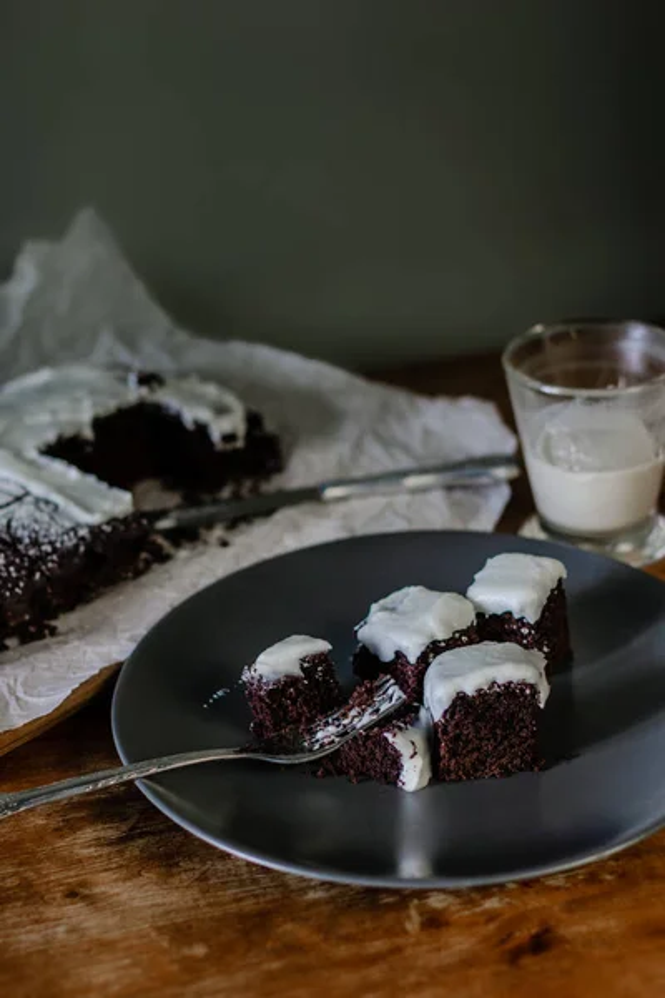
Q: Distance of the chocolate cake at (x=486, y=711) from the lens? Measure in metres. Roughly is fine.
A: From where the picture was taken, the chocolate cake at (x=486, y=711) is about 0.79 metres away.
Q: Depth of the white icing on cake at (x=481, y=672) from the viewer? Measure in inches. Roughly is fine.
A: Along the camera's viewing axis, the white icing on cake at (x=481, y=672) is 31 inches out.
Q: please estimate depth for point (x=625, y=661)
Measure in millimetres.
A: The range from the camera to point (x=625, y=661) is 861 millimetres.
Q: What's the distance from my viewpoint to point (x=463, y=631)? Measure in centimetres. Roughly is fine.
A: The z-distance from the camera to point (x=463, y=631) is 83 centimetres.
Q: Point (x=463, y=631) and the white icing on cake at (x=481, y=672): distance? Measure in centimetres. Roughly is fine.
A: Measured point to point, point (x=463, y=631) and the white icing on cake at (x=481, y=672) are 5 centimetres apart.
